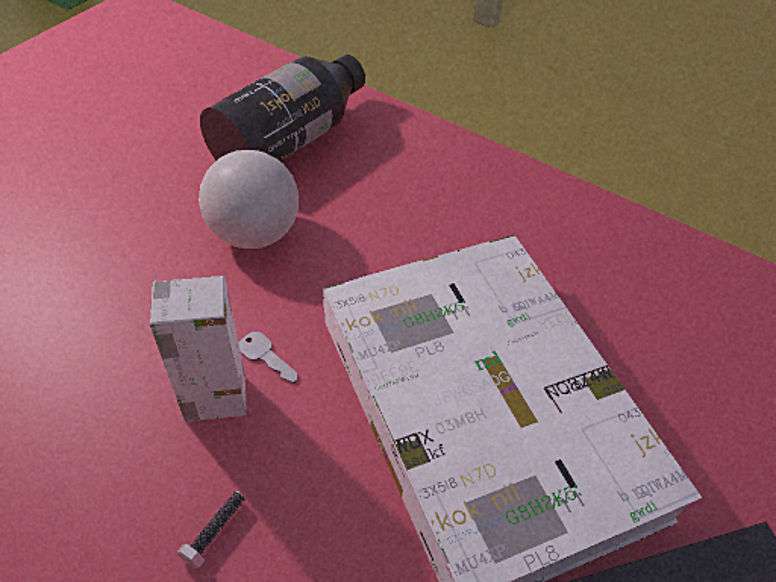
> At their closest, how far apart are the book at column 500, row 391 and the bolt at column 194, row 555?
About 79 mm.
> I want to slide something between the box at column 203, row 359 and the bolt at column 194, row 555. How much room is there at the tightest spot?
About 49 mm.
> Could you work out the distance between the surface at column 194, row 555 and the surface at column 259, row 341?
About 137 mm.
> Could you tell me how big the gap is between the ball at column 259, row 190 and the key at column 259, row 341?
About 61 mm.
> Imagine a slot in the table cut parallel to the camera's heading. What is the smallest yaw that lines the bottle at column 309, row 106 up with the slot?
About 38 deg.
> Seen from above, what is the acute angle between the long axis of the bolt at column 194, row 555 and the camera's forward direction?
About 29 deg.
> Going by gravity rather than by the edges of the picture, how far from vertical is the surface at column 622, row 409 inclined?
About 90 deg.
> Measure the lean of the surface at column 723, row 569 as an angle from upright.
About 90 deg.
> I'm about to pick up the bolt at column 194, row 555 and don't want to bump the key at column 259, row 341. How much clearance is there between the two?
About 76 mm.
